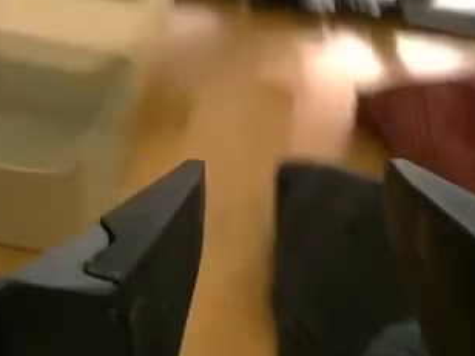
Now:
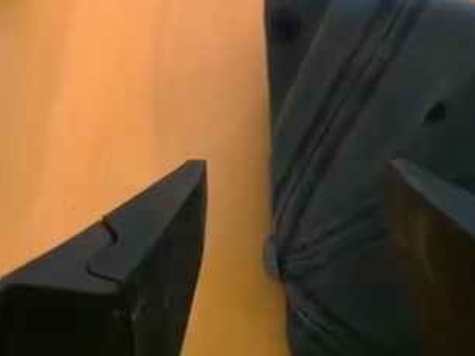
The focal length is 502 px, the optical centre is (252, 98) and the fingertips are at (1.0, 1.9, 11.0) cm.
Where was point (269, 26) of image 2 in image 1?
[277, 188]
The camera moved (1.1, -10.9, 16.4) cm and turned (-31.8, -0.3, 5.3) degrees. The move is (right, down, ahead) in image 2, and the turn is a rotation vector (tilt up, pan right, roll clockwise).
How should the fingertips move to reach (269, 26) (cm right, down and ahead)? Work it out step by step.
Match in image 1: (277, 188)
Lens distortion: small
Without the rotation = (277, 188) rotated by (31.8, 0.3, -5.3) degrees = (276, -104)
Parallax in y = -104 - 26 = -130 px
Pixels from centre = -104 - 98 = -202 px
Depth = (focal length · move down - pixels from centre · move ahead) / parallax = (502 · (-10.9) - (-202) · 16.4) / (-130) = (-5471.8 - (-3312.8)) / (-130) = -2159 / (-130) = 16.6 cm
Right of the camera = (x - centre x) · depth / focal length = (269 - 252) · 16.6 / 502 = 0.6 cm
Down from the camera = (y - centre y) · depth / focal length = (26 - 98) · 16.6 / 502 = -2.4 cm
From the fingertips = (right, down, depth) - fingertips = (0.6, -2.4, 16.6) - (1.0, 1.9, 11.0) = (-0.4, -4.3, 5.6) cm
Would the fingertips close on that exact spot? no
